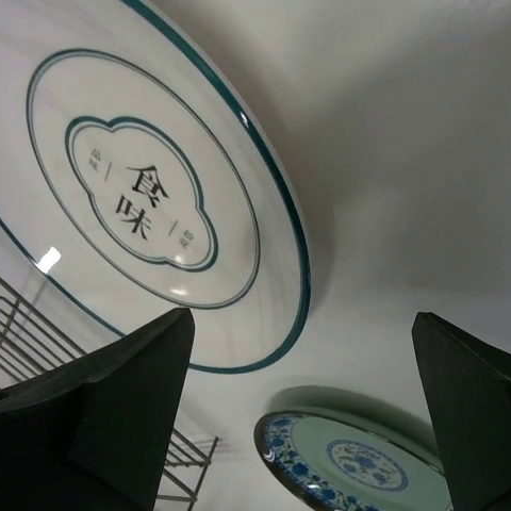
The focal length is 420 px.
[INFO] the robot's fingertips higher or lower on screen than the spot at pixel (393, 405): higher
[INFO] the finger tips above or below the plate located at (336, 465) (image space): above
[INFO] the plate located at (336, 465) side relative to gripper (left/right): right
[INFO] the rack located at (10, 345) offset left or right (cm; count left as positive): 31.2
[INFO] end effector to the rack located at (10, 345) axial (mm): 142
